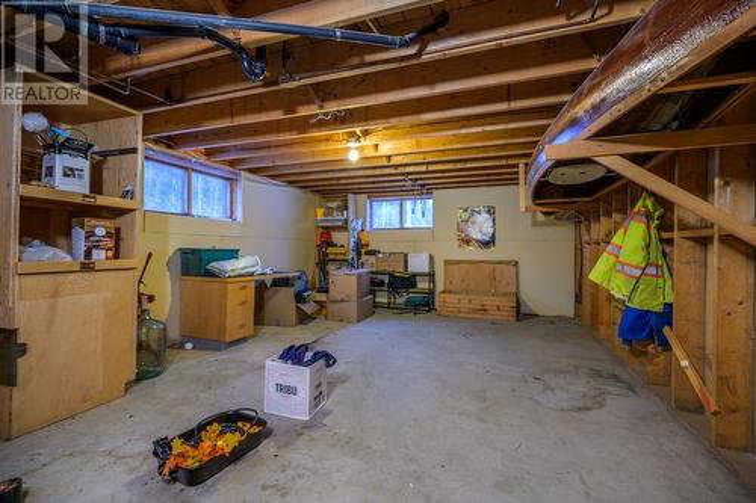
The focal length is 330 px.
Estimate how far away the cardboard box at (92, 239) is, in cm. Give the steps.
Edges: (71, 239), (118, 239)
True size ≈ 32.6 cm
Apparent size = 118 - 71 = 47 px
Depth = focal length × true size / apparent size = 330 × 32.6 / 47 = 228.9 cm
